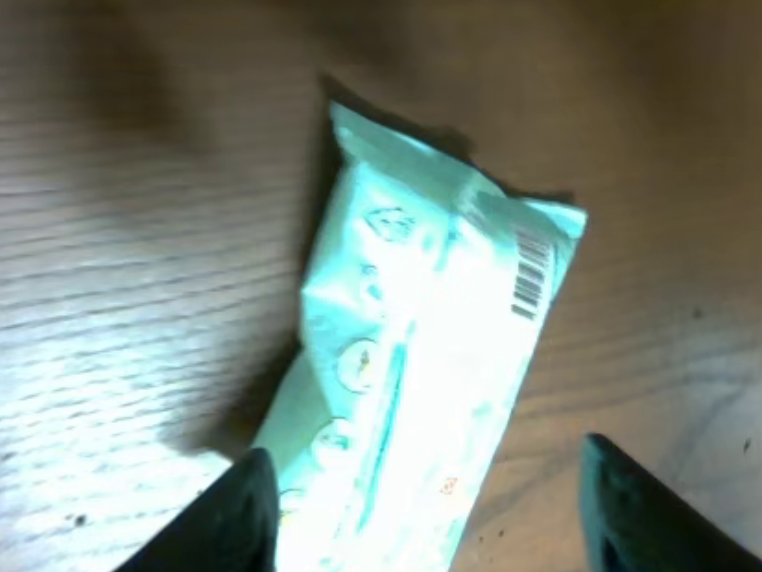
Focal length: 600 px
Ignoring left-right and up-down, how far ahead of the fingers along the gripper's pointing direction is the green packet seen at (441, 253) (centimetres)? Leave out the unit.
6.1
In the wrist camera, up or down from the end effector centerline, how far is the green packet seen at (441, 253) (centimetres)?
up by 1.6
